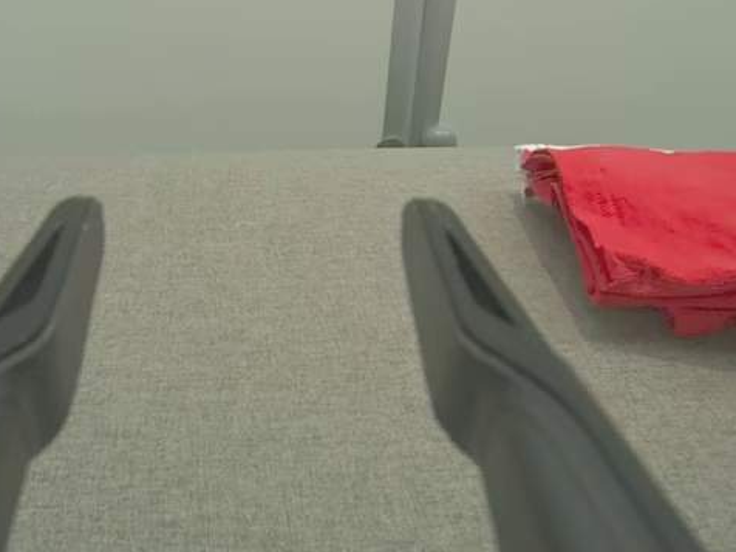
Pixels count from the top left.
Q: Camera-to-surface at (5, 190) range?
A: 421 mm
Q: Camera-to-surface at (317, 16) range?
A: 763 mm
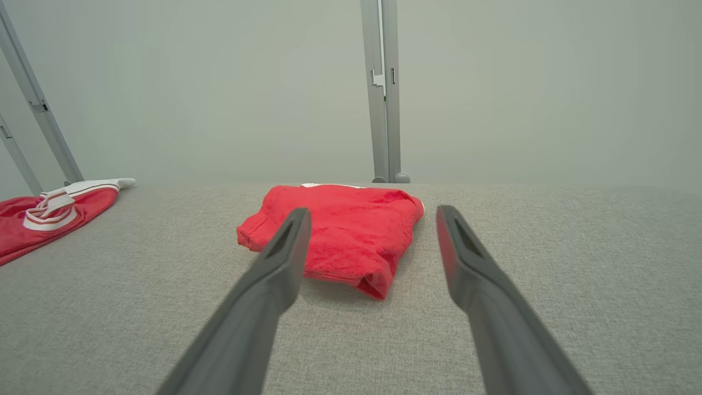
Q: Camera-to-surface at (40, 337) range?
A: 285 mm
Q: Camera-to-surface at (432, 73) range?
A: 701 mm
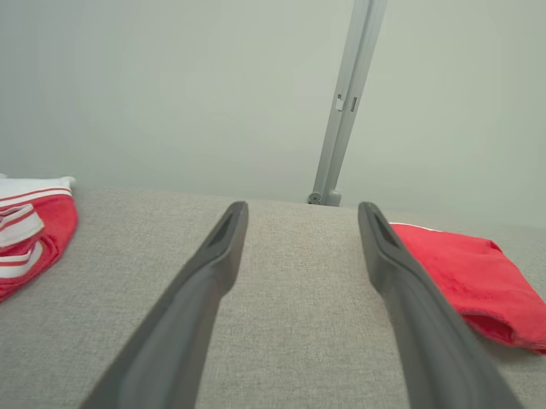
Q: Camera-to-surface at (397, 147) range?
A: 729 mm
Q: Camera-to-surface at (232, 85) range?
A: 627 mm
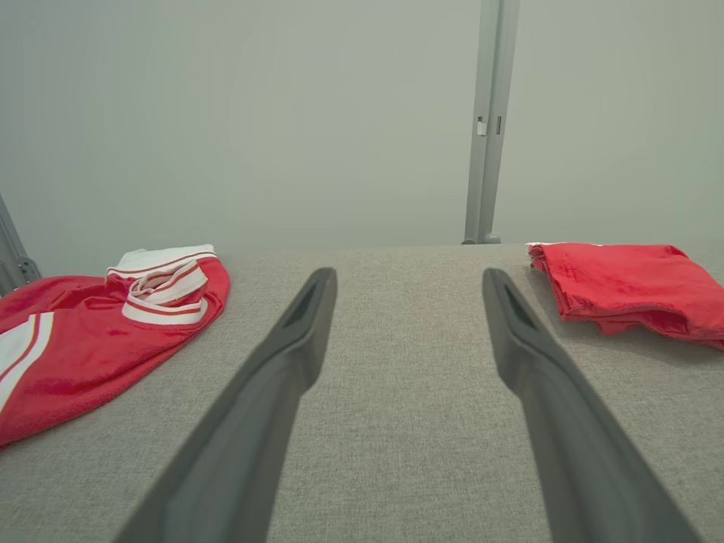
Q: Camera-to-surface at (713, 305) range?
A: 253 mm
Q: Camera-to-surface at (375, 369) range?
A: 293 mm
